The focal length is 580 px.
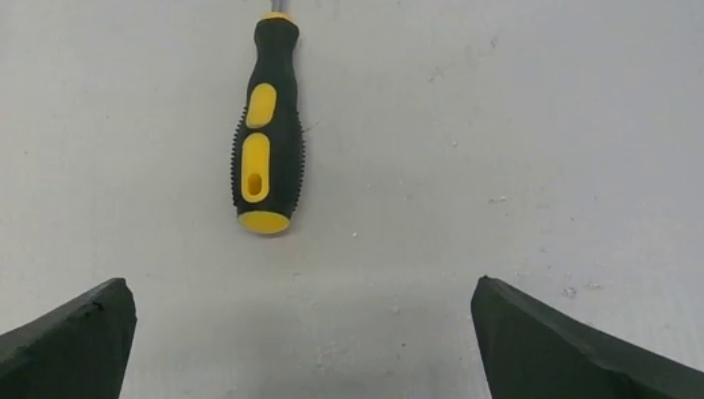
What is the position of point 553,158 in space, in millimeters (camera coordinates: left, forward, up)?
(-85, 254, 17)

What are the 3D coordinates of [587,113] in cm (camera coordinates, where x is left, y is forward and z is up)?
(-10.1, 26.0, 3.7)

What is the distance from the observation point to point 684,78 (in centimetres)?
26.2

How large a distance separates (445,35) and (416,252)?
0.344 feet

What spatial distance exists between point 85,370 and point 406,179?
0.167 metres

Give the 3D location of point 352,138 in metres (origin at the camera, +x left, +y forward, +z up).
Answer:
(0.000, 0.263, 0.027)

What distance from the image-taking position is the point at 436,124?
0.263 m

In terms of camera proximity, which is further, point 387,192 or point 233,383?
point 387,192

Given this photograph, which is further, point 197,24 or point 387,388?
point 197,24

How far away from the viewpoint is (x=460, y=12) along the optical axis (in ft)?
0.921

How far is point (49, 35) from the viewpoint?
0.293 m

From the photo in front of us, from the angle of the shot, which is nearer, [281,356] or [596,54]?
[281,356]

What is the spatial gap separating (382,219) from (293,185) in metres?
0.042

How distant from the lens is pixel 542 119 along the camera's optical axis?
260 mm

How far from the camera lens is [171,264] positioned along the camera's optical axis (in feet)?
0.816

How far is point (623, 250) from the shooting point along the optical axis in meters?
0.239

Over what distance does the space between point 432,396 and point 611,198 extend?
11.0 cm

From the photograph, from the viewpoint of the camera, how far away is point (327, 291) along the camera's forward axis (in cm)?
24.1

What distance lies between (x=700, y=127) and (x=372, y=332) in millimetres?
162

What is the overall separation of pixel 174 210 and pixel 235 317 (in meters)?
0.057

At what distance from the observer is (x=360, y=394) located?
0.227m

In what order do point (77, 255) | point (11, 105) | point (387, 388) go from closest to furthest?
point (387, 388) < point (77, 255) < point (11, 105)

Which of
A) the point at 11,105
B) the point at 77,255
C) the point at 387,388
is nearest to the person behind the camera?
the point at 387,388
